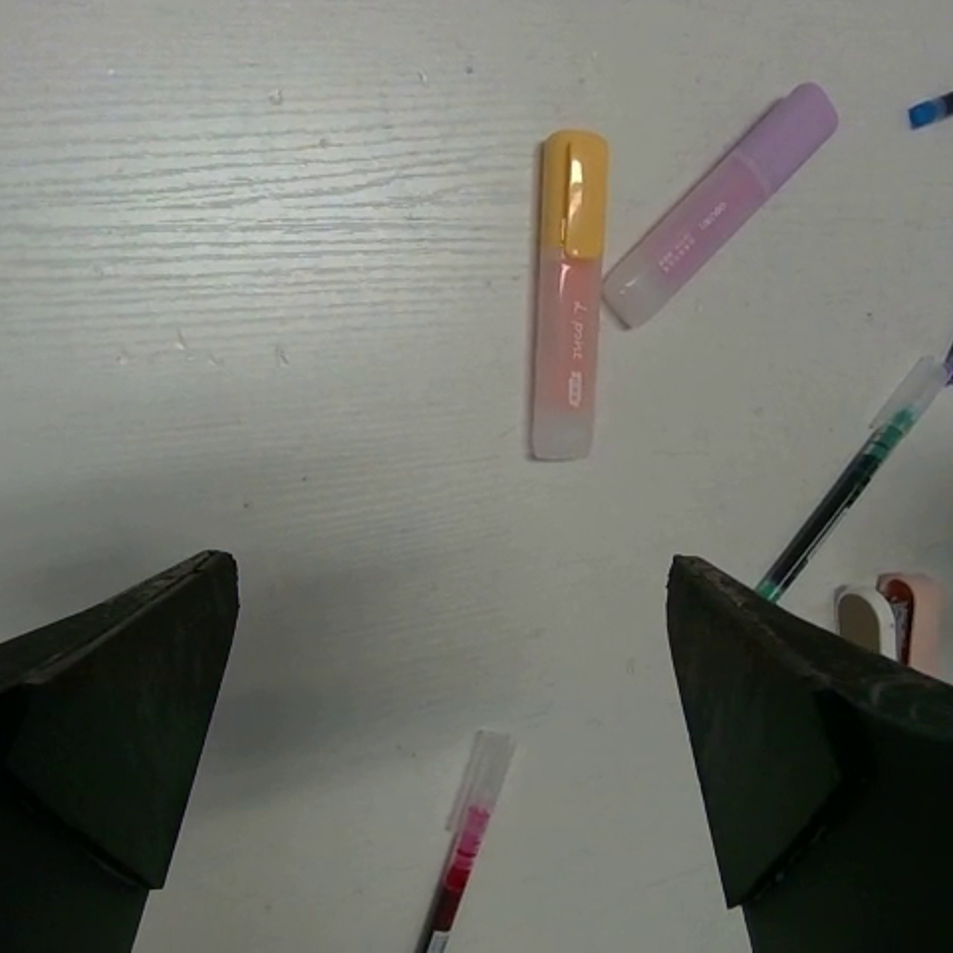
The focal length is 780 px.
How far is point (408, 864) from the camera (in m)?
0.311
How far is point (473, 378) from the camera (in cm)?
28.7
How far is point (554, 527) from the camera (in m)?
0.308
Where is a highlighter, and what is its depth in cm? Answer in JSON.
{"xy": [576, 157], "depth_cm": 27.2}
